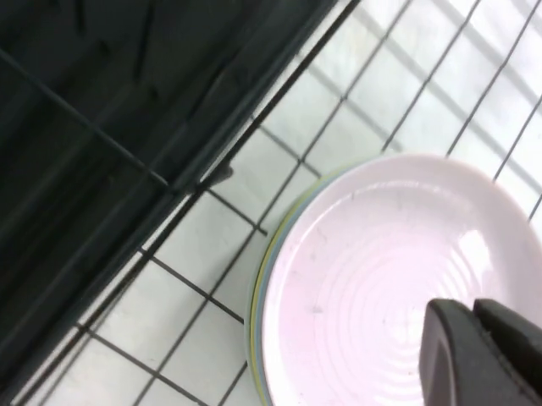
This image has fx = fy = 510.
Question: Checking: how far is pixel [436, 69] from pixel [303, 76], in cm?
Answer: about 12.0 cm

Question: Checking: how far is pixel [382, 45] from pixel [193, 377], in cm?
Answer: about 27.9 cm

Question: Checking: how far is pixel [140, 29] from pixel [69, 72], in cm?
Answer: about 4.7 cm

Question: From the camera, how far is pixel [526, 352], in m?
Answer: about 0.091 m

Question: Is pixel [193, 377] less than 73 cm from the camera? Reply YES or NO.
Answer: YES

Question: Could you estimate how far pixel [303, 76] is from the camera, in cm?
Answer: about 37.1 cm

